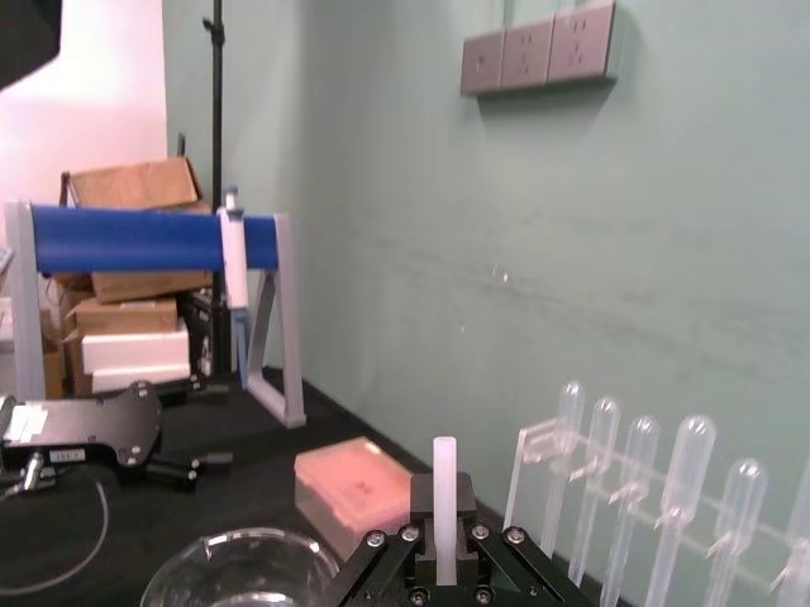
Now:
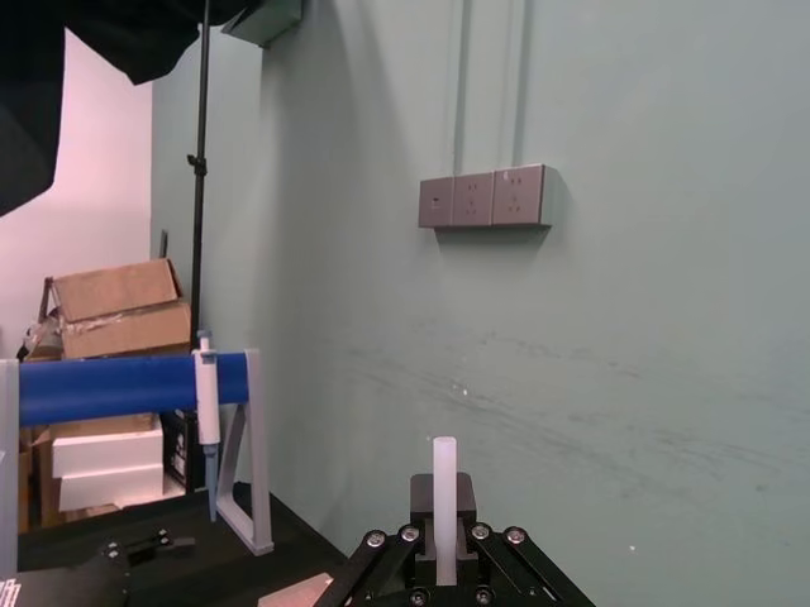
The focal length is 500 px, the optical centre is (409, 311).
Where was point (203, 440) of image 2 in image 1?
[231, 304]
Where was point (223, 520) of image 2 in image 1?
[253, 397]
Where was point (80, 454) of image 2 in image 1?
[109, 351]
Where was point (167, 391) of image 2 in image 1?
[192, 250]
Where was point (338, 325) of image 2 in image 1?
[367, 216]
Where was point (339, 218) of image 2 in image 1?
[369, 97]
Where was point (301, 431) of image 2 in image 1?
[327, 330]
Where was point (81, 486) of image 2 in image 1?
[112, 381]
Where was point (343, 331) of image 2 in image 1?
[372, 222]
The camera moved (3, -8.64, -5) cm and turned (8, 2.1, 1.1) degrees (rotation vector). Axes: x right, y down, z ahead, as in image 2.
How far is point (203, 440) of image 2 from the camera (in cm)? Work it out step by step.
Same point in image 1: (231, 304)
Lens distortion: small
Without the rotation = (231, 304) rotated by (-8, -2.1, -1.1) degrees = (209, 378)
Shift in y = 378 − 440 = -62 px
Pixels from centre = 378 − 311 = 67 px
Depth = (focal length × move down − pixels from centre × move ahead) / shift = (500 × (-8.64) − 67 × (-5)) / (-62) = (-4320 − (-335)) / (-62) = -3985 / (-62) = 64.3 cm
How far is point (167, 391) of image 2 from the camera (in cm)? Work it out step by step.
Same point in image 1: (192, 250)
Lens distortion: small
Without the rotation = (192, 250) rotated by (-8, -2.1, -1.1) degrees = (171, 324)
Shift in y = 324 − 391 = -67 px
Pixels from centre = 324 − 311 = 13 px
Depth = (focal length × move down − pixels from centre × move ahead) / shift = (500 × (-8.64) − 13 × (-5)) / (-67) = (-4320 − (-65)) / (-67) = -4255 / (-67) = 63.5 cm
